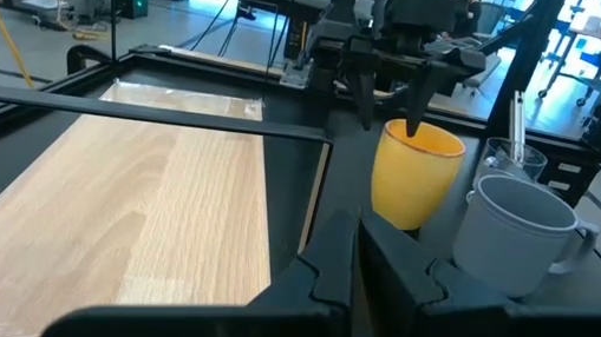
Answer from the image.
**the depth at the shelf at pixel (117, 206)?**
29.7 cm

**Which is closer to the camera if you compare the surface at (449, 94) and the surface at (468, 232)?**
the surface at (468, 232)

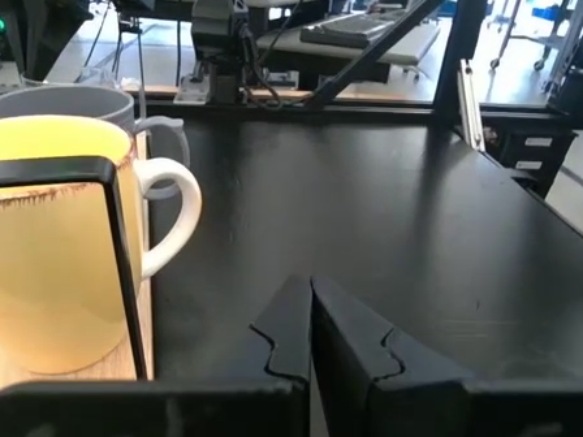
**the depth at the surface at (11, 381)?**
19.0 cm

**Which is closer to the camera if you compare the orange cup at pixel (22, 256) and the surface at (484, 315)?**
the orange cup at pixel (22, 256)

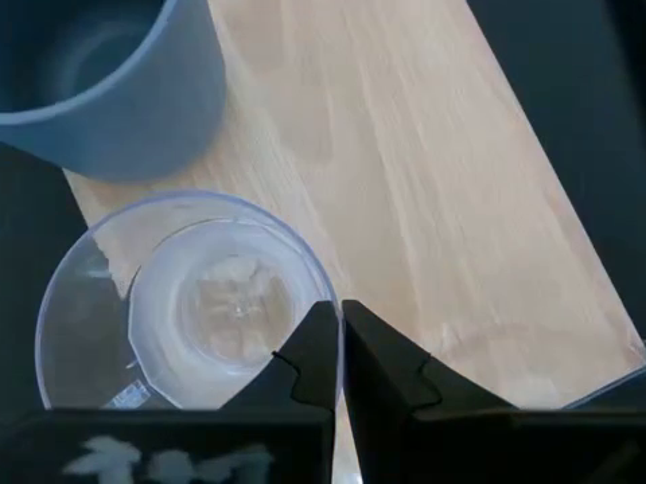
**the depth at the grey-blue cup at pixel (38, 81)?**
17.3 cm

